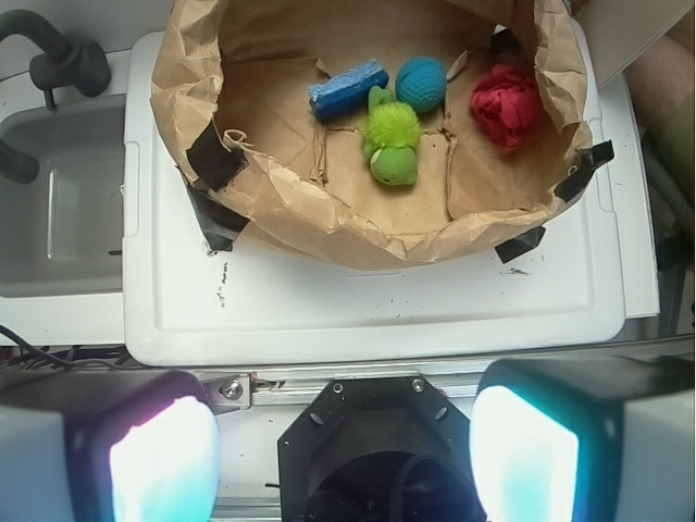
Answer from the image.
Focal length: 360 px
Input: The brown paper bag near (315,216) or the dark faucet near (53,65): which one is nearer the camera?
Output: The brown paper bag
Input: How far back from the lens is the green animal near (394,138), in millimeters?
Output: 264 mm
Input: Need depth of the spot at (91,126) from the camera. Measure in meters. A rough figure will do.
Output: 0.34 m
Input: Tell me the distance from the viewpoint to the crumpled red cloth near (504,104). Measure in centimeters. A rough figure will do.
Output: 25 cm
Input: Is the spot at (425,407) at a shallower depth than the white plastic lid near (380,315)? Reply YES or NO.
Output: YES
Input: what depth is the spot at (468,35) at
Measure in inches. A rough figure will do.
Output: 11 in
